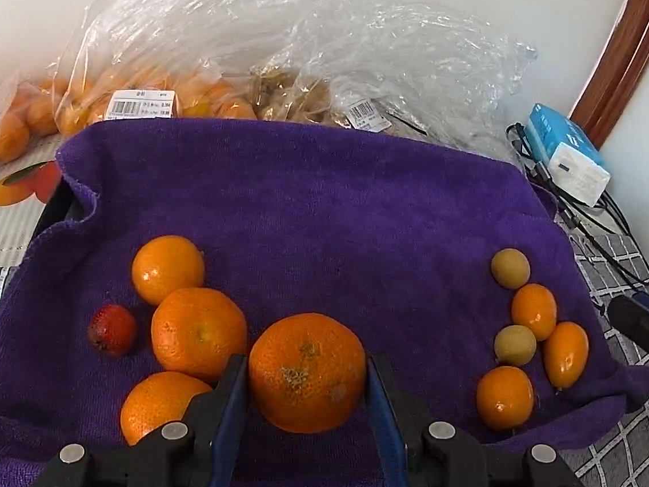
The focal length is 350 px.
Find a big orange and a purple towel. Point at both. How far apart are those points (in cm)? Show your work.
Big orange: pixel (307, 372), depth ≈ 10.1 cm
Purple towel: pixel (313, 220), depth ≈ 21.0 cm
Difference across the image ≈ 6.1 cm
Depth difference = 21.0 - 10.1 = 10.9 cm
Distance = √(difference across the image² + depth difference²) = √(6.1² + 10.9²) = 12.5 cm
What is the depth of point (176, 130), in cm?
19.5
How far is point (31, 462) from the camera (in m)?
0.084
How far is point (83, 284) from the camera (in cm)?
15.4
